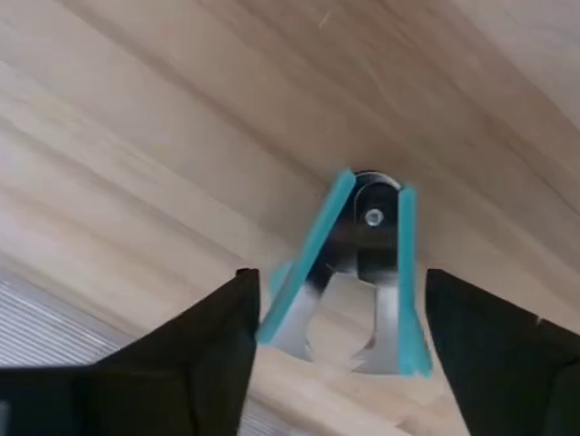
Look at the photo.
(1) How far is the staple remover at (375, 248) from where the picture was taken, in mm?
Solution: 96 millimetres
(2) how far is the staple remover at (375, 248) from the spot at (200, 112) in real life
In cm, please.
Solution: 5.5 centimetres
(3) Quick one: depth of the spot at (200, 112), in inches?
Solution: 4.0 inches
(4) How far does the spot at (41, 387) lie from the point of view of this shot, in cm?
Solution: 3.5 centimetres
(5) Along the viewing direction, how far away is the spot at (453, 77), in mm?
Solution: 88 millimetres
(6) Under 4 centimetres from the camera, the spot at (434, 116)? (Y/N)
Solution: N
